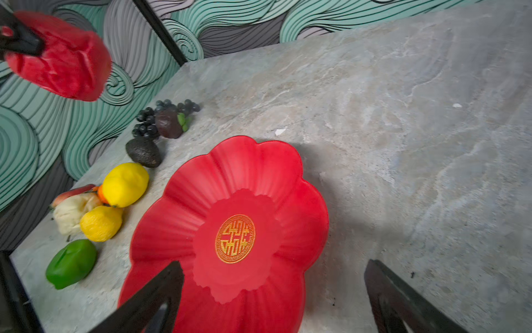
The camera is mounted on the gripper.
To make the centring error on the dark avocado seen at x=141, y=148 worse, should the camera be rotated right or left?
right
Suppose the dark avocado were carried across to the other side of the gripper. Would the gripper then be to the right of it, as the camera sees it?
no
